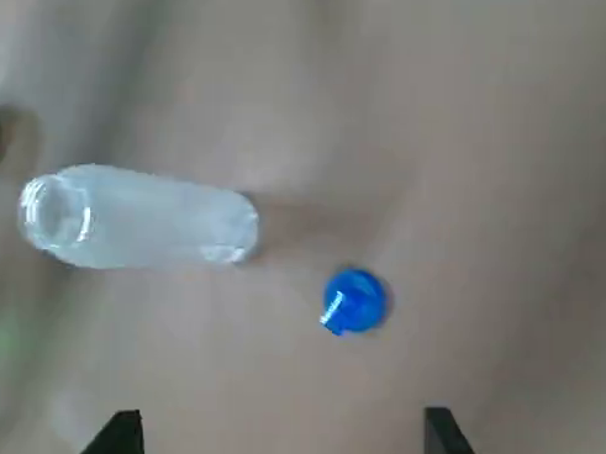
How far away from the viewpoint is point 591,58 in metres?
0.41

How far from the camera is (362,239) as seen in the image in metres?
0.50

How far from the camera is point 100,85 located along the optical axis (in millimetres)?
705

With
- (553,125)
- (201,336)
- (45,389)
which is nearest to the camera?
(553,125)

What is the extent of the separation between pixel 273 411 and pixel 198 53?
0.45 metres

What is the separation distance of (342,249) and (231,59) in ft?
0.91

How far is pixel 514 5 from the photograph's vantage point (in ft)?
1.45

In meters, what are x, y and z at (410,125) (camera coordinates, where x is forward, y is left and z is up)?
(0.481, -0.108, 0.102)

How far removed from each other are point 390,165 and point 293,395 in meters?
0.27

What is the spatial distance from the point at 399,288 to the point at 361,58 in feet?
0.80

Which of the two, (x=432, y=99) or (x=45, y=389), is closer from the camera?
(x=432, y=99)

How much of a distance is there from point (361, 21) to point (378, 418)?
41.6 cm

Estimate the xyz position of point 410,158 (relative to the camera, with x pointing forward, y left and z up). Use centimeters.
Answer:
(47.9, -10.8, 6.8)

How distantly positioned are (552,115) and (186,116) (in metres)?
0.42

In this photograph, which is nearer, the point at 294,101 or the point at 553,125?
the point at 553,125

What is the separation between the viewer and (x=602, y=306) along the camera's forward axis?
39.1 centimetres

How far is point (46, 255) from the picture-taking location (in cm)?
74.3

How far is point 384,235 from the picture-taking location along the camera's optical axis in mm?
487

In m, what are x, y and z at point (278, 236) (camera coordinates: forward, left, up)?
(0.547, 0.028, -0.011)

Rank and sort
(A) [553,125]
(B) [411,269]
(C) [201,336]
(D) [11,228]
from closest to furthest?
1. (A) [553,125]
2. (B) [411,269]
3. (C) [201,336]
4. (D) [11,228]

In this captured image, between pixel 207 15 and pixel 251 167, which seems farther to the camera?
pixel 207 15

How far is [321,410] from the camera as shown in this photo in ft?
1.67

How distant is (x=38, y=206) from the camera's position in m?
0.38
